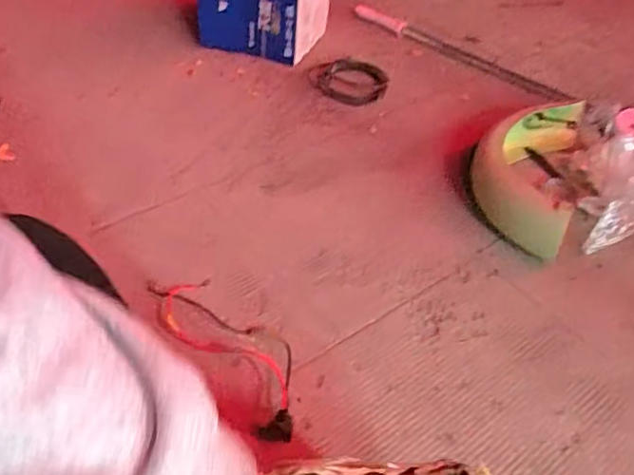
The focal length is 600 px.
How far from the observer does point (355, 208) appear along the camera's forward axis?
3.442ft

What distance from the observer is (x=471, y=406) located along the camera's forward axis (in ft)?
2.646

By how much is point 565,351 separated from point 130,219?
2.343 feet

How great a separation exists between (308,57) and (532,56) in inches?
24.94

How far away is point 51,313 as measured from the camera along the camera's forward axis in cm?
24.0

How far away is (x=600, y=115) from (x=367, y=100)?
1.544ft

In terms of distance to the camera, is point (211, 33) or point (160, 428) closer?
point (160, 428)

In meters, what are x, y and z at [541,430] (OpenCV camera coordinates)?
(0.290, 0.250, 0.788)

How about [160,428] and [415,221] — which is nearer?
[160,428]

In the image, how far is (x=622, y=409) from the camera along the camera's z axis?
2.700 ft

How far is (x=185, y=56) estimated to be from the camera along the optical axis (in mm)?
1331

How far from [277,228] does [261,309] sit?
177 millimetres

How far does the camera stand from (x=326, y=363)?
825mm

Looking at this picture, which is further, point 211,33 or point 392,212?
point 211,33

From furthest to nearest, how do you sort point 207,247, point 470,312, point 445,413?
point 207,247 > point 470,312 > point 445,413

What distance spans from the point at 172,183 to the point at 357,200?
0.327 m

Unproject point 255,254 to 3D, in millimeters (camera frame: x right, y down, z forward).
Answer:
(-102, 27, 992)

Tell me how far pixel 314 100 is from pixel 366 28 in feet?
1.207

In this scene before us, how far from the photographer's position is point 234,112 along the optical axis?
1260 millimetres

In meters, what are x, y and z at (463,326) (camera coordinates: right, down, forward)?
(0.215, 0.131, 0.894)

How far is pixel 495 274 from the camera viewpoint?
38.78 inches

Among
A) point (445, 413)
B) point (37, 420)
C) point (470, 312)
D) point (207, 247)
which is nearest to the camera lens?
point (37, 420)

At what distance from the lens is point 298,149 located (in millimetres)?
1173
